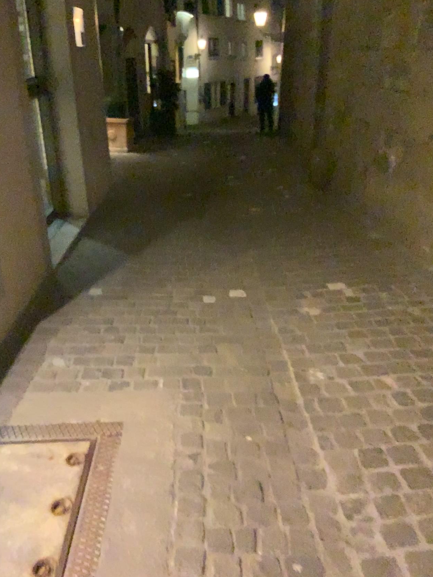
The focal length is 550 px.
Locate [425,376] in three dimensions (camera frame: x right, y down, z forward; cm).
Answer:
(92, 39, 241)

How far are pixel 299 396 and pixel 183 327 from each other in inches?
32.0

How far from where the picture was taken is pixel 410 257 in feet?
12.5

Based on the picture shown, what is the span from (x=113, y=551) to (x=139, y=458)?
394 mm

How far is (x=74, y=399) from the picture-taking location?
89.7 inches

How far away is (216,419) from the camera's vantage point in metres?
2.17

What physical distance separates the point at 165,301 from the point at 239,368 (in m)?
0.84

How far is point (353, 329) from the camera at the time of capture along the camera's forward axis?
2869 millimetres

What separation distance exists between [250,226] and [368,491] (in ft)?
10.2

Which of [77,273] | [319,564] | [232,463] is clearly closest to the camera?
[319,564]

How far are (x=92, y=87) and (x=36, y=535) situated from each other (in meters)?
4.06

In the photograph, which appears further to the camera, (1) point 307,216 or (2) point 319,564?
(1) point 307,216

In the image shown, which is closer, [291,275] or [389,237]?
[291,275]

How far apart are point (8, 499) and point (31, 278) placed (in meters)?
1.44

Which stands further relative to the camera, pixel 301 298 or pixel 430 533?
pixel 301 298

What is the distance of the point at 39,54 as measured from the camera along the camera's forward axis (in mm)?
3260

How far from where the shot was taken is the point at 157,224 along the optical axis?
470 centimetres

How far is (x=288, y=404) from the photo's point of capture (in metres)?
2.28

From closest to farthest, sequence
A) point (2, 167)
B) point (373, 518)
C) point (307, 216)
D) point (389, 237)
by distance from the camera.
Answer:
point (373, 518)
point (2, 167)
point (389, 237)
point (307, 216)

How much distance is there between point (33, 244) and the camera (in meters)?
3.04

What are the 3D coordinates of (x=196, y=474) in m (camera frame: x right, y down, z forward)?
(-0.07, 0.63, 1.89)

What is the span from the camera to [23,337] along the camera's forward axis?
2.78 meters

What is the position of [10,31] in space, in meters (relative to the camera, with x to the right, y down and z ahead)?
(-1.02, -1.28, 2.72)
